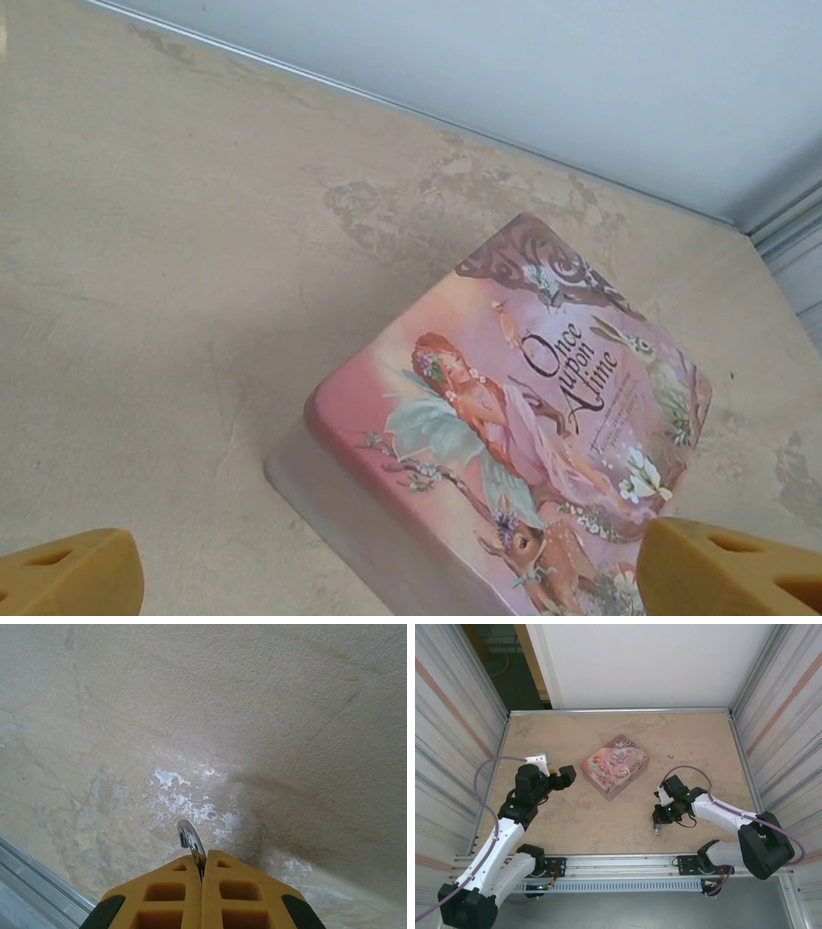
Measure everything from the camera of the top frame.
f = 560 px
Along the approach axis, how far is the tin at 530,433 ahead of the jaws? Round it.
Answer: Along the tool axis, the tin at 530,433 sits beyond the tool tip by 0.17 m.
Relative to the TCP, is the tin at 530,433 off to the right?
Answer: yes
